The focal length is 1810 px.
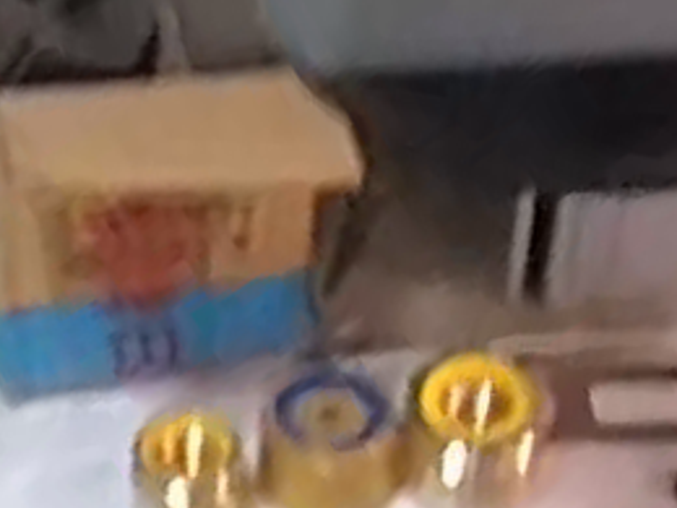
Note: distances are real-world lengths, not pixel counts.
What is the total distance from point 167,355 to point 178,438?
0.056 meters

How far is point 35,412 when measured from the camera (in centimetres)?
55.9

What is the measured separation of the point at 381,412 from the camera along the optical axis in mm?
535

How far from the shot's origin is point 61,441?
1.814ft

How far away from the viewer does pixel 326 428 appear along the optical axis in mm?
525

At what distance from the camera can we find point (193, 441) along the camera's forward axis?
0.516 metres

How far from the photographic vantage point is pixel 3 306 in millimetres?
536

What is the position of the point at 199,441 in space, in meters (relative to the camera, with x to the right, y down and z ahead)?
(-0.040, 0.054, 0.516)

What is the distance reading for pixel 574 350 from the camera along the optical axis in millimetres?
587

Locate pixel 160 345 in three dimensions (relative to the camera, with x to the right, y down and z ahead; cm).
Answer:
(-5.6, 2.9, 56.5)

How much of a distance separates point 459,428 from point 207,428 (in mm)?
73

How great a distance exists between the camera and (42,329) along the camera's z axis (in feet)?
1.789

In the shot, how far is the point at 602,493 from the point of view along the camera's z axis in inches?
21.35

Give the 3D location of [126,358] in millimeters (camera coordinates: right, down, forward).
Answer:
(-66, 32, 561)
